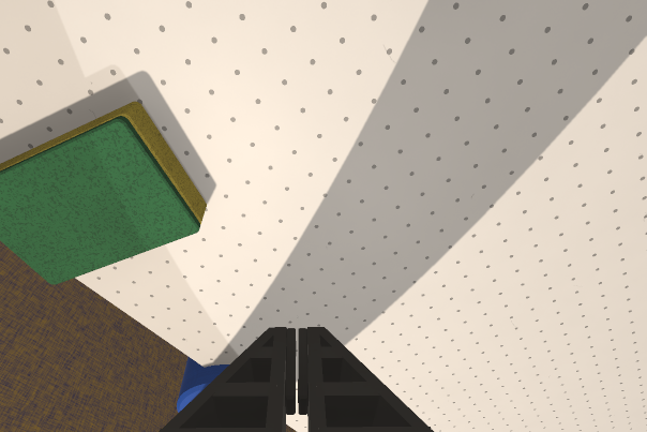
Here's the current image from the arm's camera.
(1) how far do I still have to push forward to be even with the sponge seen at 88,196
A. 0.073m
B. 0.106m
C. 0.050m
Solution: B. 0.106m
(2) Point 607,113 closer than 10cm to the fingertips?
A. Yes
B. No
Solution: B. No
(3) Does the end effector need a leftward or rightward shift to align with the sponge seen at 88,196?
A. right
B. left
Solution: B. left
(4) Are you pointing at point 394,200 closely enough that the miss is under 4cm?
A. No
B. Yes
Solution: A. No
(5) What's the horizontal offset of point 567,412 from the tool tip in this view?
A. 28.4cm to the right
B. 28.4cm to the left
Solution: A. 28.4cm to the right
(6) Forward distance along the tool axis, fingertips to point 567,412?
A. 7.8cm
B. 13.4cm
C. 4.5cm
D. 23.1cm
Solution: B. 13.4cm
